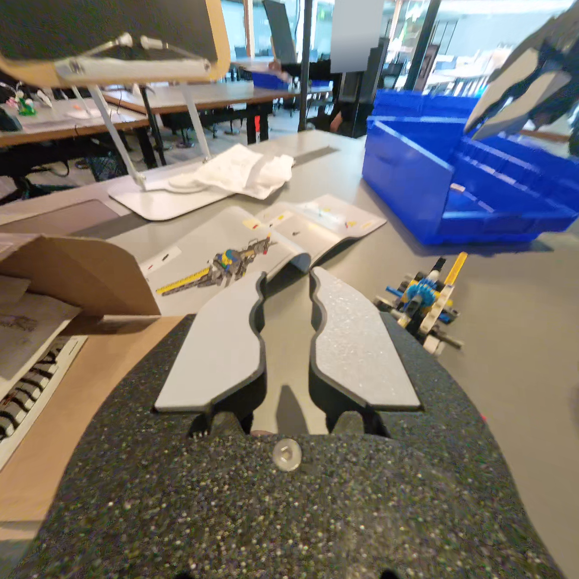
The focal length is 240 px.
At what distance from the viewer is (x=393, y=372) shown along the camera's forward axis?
0.233 feet

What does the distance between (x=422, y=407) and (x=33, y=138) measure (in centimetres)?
166.7

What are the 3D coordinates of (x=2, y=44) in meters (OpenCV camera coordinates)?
(-0.305, -0.260, 0.258)

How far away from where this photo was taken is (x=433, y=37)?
4.295 m

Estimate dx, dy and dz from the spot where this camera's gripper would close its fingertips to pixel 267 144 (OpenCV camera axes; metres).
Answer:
(-0.059, -0.388, 0.522)

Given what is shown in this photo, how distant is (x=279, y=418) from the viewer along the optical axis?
0.176m

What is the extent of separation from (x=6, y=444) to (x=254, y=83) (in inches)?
112.04

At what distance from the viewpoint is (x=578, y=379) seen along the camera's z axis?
210mm

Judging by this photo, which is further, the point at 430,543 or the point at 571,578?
the point at 571,578

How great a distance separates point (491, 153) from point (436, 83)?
5.964m

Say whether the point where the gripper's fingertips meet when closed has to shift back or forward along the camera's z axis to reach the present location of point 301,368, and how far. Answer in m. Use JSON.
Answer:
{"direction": "forward", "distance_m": 0.060}

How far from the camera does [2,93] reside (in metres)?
1.242

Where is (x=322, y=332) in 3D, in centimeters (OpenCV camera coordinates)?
(1.2, 1.5, 8.6)

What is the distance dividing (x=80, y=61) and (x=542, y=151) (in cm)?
63.4

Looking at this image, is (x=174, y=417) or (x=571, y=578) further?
(x=571, y=578)

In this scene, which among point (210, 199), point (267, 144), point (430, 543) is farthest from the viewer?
point (267, 144)

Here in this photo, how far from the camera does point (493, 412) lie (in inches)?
7.35

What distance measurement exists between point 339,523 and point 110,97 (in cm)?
223.2

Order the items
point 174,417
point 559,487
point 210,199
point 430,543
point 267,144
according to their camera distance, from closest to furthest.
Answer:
point 430,543 < point 174,417 < point 559,487 < point 210,199 < point 267,144

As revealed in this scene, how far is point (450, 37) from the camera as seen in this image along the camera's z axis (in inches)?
173.71

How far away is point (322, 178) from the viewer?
51.1 cm

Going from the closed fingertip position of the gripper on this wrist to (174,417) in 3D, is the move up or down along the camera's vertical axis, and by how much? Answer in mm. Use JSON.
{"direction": "down", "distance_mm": 41}

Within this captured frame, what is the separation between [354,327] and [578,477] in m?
0.212

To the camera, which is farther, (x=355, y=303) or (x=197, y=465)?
(x=355, y=303)

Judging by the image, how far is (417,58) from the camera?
120.9cm

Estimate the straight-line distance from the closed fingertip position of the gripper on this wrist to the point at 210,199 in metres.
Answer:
0.324

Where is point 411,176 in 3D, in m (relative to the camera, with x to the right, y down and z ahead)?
(0.175, -0.161, 0.347)
